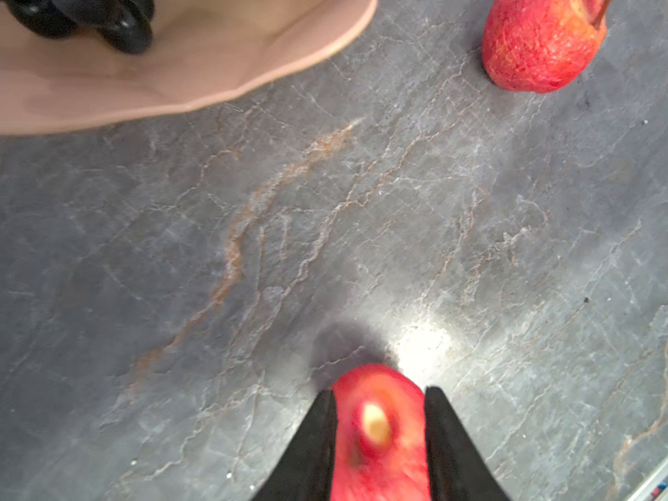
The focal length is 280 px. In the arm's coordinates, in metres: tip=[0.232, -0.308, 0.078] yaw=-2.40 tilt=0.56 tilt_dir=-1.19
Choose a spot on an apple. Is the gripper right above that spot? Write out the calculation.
Apple: at (376, 455)
Going straight down, the gripper lands at: (344, 351)
Error right in the image ≈ 0.006 m
Error up in the image ≈ -0.025 m
Image right, in the arm's axes = (cos(yaw), sin(yaw)) = (cos(-2.40), sin(-2.40)) = (-0.737, -0.675)
Image up, in the arm's axes = (-sin(yaw), cos(yaw)) = (0.675, -0.737)
Move = error right × image right + error up × image up = 0.006 × (-0.737, -0.675) + (-0.025) × (0.675, -0.737) = (-0.021, 0.014) m
Target = tip + move = (0.232, -0.308) + (-0.021, 0.014) = (0.211, -0.294) m
Length of the move = √((-0.021)² + 0.014²) = 0.025 m
Lined up (within 0.02 m)? 0.025 ≥ 0.02, so no
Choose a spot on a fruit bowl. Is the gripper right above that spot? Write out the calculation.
Fruit bowl: at (229, 65)
Going straight down, the gripper lands at: (344, 351)
Error right in the image ≈ -0.050 m
Error up in the image ≈ 0.118 m
Image right, in the arm's axes = (cos(yaw), sin(yaw)) = (cos(-2.40), sin(-2.40)) = (-0.737, -0.675)
Image up, in the arm's axes = (-sin(yaw), cos(yaw)) = (0.675, -0.737)
Move = error right × image right + error up × image up = -0.050 × (-0.737, -0.675) + 0.118 × (0.675, -0.737) = (0.116, -0.053) m
Target = tip + move = (0.232, -0.308) + (0.116, -0.053) = (0.348, -0.361) m
Length of the move = √(0.116² + (-0.053)²) = 0.128 m
Lined up (within 0.02 m)? 0.128 ≥ 0.02, so no
